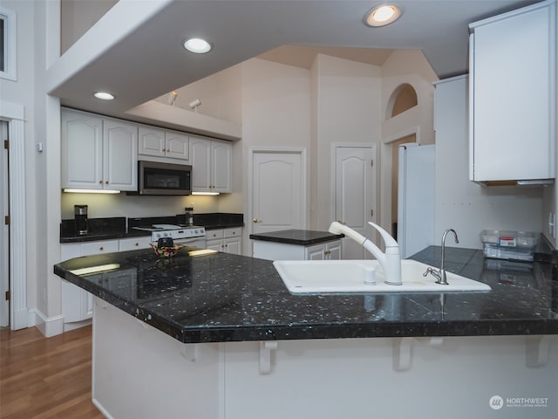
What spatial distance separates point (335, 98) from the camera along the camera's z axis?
4328 mm

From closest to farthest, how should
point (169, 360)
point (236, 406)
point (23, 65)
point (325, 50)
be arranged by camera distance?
point (236, 406)
point (169, 360)
point (23, 65)
point (325, 50)

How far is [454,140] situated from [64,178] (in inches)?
135

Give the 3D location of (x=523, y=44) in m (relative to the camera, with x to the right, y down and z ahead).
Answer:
(1.12, -0.76, 1.39)

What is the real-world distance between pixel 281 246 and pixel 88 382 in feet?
5.61

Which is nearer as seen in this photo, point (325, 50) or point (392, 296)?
point (392, 296)

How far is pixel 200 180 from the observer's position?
168 inches

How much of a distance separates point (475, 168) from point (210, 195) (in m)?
3.90

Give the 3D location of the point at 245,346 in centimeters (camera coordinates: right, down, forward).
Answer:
(-11, 45, 100)

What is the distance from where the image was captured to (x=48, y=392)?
1951mm

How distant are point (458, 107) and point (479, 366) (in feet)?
5.75

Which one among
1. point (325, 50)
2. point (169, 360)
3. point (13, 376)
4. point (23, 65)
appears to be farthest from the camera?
point (325, 50)

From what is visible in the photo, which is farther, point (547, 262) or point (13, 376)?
point (13, 376)

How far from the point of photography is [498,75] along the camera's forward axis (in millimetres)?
1448

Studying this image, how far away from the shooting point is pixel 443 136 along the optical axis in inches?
86.7

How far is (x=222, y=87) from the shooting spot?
4.86m

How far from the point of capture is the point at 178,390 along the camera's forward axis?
1173 millimetres

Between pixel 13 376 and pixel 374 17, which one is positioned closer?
pixel 374 17

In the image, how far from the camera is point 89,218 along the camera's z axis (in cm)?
341

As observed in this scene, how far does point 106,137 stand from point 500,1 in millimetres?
3396

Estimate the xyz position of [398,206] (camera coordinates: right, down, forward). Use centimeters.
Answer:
(108, -3, 273)

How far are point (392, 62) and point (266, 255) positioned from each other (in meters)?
3.13

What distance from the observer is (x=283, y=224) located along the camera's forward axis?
4672 mm
